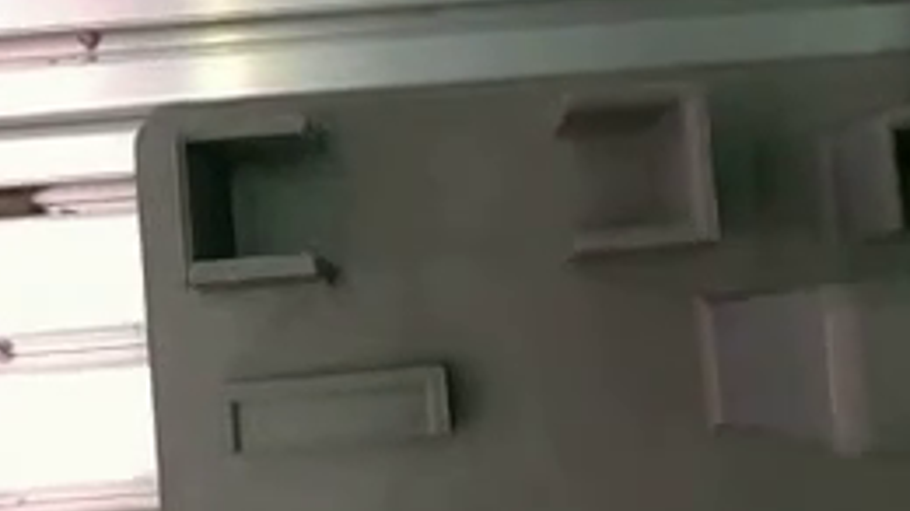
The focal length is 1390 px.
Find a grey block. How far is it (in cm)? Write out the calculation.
Pixel: (404, 404)
Opposite edges: (230, 419), (450, 401)
Span in pixels = √((450 − 230)² + (419 − 401)²) = 221 px
Physical span ≈ 5.5 cm
Depth = focal length × physical span ÷ span in pixels = 1390 × 5.5 ÷ 221 = 34.6 cm
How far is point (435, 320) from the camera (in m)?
0.355
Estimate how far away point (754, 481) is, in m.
0.356
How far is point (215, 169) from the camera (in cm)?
34.5
